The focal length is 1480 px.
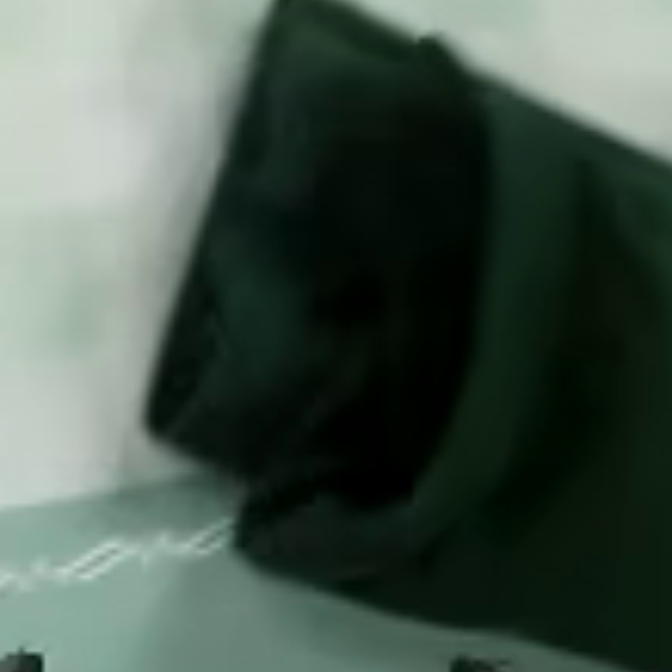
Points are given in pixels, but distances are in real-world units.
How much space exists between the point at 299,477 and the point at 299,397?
0.022 metres

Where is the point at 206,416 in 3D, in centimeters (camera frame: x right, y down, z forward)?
(-3.4, 2.1, 39.4)

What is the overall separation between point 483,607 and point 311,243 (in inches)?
4.27

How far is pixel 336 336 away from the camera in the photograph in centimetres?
39.1

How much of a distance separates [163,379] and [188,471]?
0.086ft

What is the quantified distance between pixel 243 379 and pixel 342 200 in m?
0.053

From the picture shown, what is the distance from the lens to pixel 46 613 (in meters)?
0.380

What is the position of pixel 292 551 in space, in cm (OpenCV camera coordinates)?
(-1.1, 5.7, 38.8)

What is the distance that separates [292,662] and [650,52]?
224 millimetres

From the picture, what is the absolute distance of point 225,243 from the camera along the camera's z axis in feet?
1.319

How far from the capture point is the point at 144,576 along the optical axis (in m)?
0.393

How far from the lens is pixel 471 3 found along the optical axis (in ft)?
1.488

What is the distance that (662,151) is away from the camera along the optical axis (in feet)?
1.578

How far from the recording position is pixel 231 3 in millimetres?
418

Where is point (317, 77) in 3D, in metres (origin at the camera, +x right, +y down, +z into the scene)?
(-0.005, -0.068, 0.398)

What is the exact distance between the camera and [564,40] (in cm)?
46.8

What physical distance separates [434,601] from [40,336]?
5.03 inches

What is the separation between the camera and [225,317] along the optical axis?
1.300 feet
